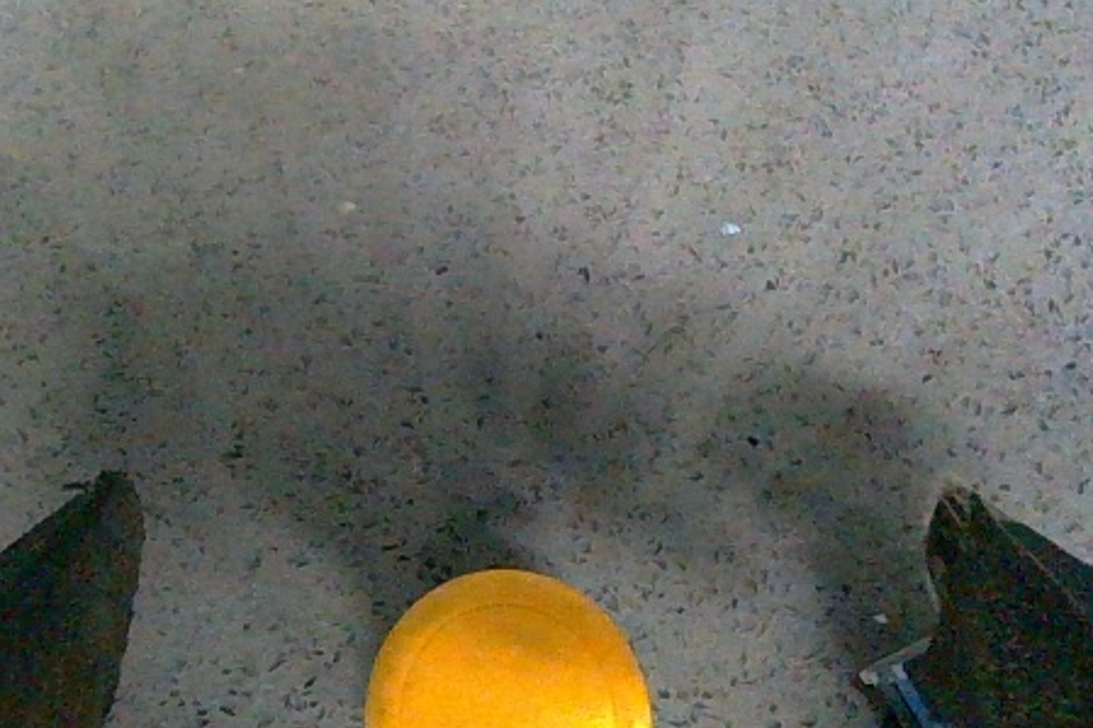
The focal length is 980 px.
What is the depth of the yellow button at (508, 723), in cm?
13.0
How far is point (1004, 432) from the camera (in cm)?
21.4
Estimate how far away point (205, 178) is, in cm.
26.1
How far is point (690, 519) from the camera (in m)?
0.209
